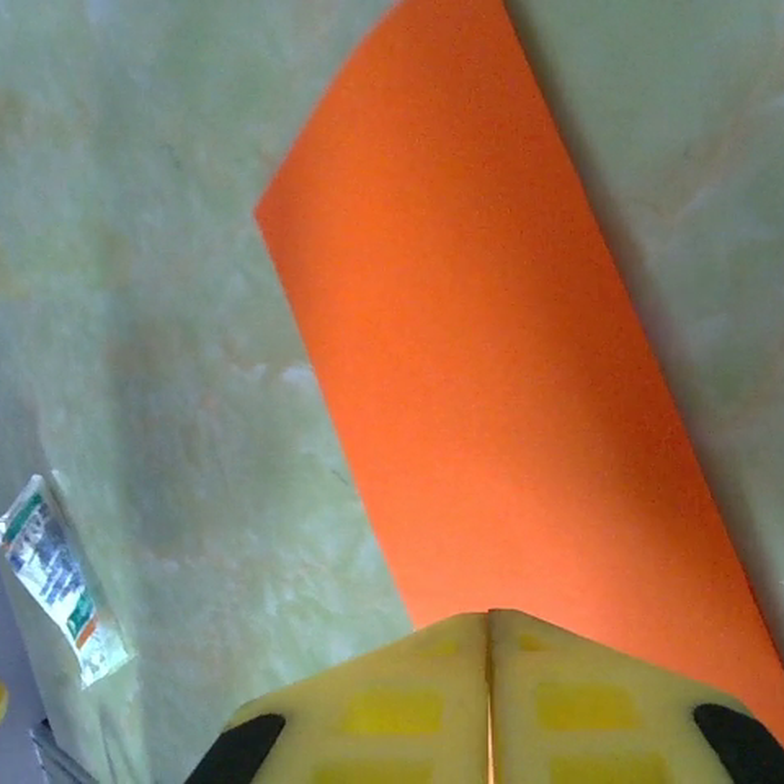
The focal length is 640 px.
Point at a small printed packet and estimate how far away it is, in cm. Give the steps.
Location: (61, 575)
Edges: (16, 497), (100, 678)
Apparent size = √((100 − 16)² + (678 − 497)²) = 200 px
Actual size ≈ 12.4 cm
Distance from the camera = focal length × actual size ÷ apparent size = 640 × 12.4 ÷ 200 = 39.7 cm
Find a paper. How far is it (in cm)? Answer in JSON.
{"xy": [489, 376], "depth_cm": 13.5}
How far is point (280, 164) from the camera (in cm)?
16.7
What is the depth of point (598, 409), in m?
0.120
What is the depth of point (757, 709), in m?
0.113
